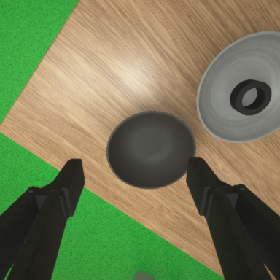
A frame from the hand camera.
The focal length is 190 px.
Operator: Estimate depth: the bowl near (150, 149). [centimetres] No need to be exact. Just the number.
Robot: 33
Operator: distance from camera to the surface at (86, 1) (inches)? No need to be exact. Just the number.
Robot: 9
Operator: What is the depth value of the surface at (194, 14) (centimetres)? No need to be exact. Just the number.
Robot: 25
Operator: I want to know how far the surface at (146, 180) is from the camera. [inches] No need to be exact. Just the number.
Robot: 13
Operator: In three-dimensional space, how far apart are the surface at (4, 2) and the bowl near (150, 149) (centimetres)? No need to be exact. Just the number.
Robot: 114
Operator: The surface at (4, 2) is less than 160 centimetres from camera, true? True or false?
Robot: True.
